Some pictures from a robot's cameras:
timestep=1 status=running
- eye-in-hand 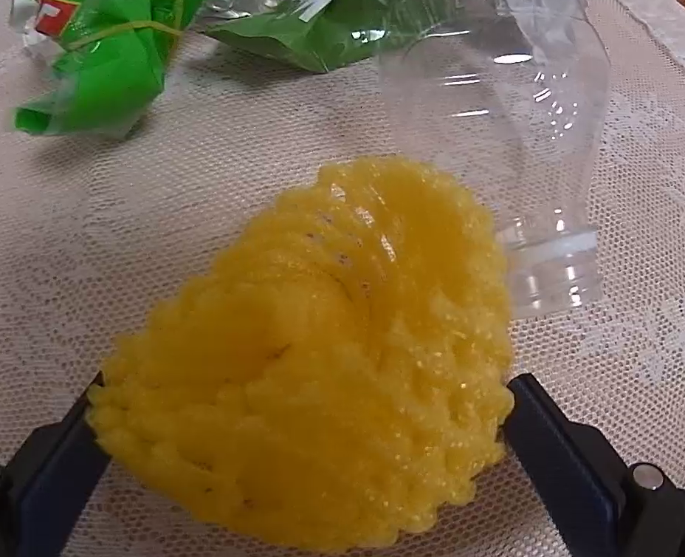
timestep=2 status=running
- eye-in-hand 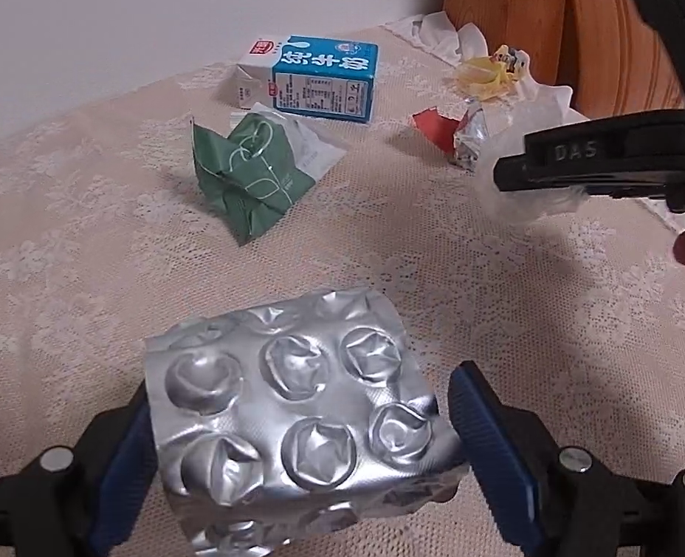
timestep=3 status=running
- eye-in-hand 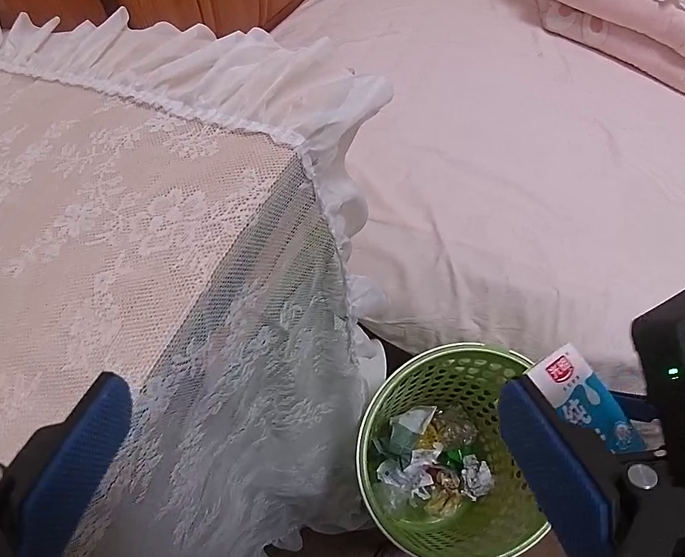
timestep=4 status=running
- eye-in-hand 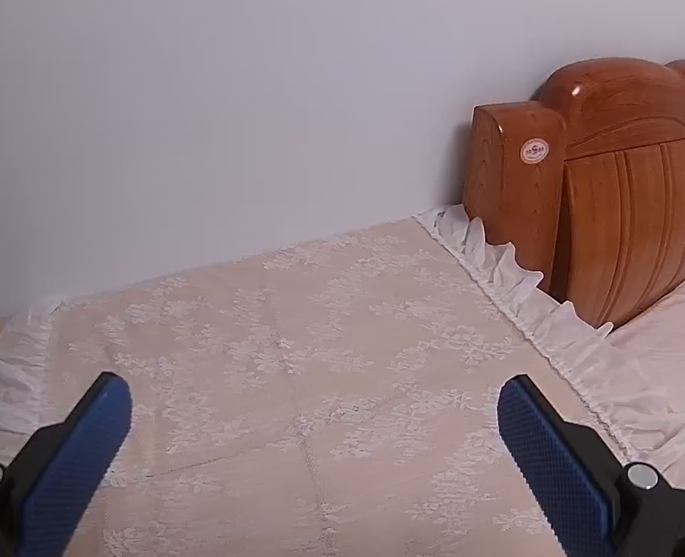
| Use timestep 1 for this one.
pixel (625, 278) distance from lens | 13 centimetres. |
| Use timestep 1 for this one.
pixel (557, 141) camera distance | 15 centimetres. |
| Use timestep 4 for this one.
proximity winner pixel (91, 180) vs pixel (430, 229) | Pixel (91, 180). |
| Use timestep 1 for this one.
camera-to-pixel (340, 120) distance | 15 centimetres. |
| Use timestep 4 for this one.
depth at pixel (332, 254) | 64 centimetres. |
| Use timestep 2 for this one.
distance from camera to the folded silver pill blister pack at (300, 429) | 10 centimetres. |
